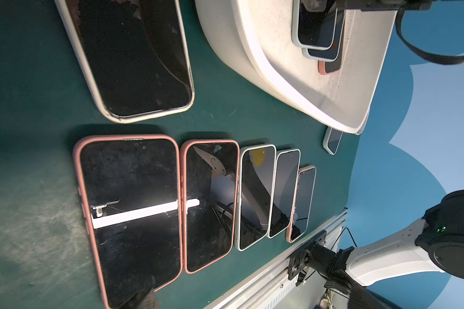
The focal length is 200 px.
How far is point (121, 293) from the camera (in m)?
0.182
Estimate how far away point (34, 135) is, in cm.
12.2
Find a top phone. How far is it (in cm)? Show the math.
Position in the image: (124, 25)
Endpoints: (77, 56), (184, 36)
Apparent size = √((184 − 77)² + (56 − 36)²) = 109 px
Real size ≈ 7.6 cm
Distance = focal length × real size / apparent size = 200 × 7.6 / 109 = 13.9 cm
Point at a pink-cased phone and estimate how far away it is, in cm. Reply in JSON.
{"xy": [100, 137], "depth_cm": 14.1}
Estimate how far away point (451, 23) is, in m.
0.524
